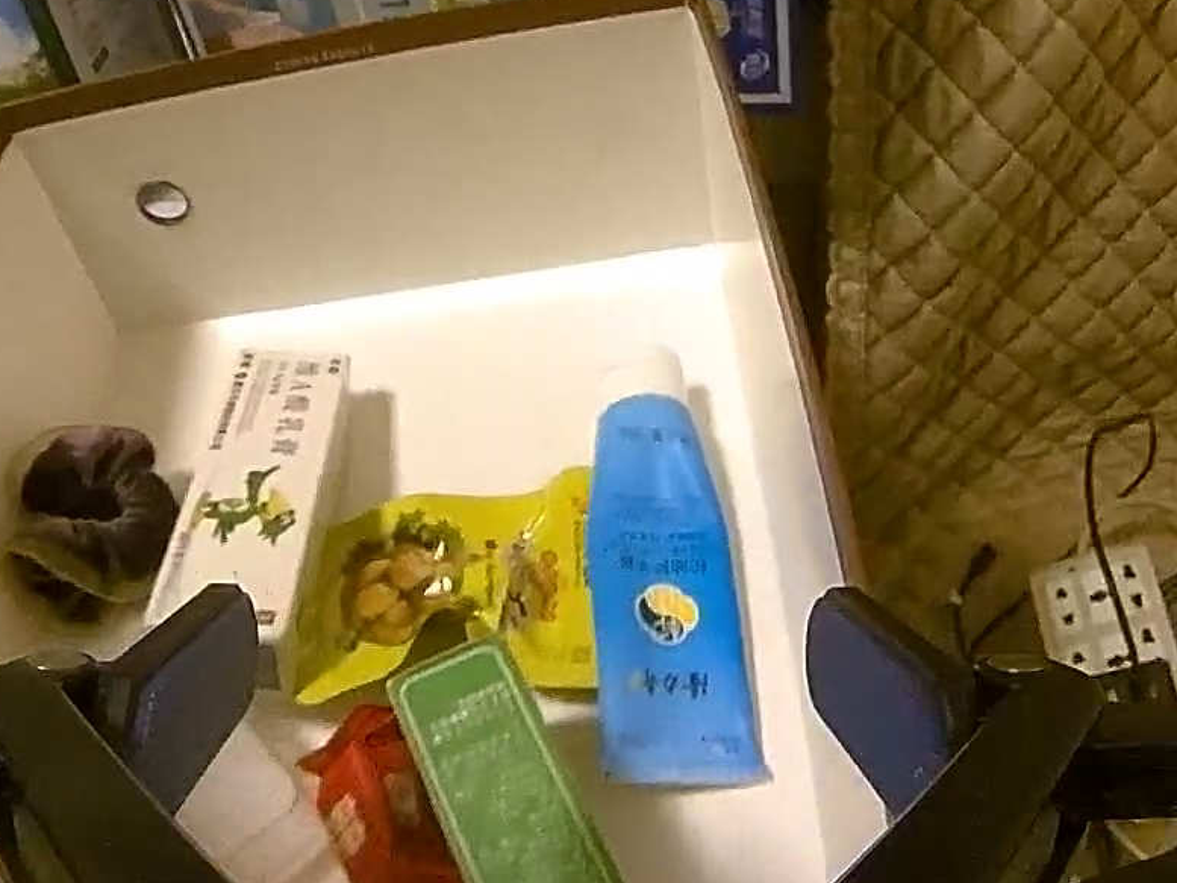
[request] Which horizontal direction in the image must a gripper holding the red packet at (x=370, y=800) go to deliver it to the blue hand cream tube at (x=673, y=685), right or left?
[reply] Right
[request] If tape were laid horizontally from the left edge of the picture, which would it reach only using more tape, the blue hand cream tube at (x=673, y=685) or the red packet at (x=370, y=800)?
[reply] The blue hand cream tube
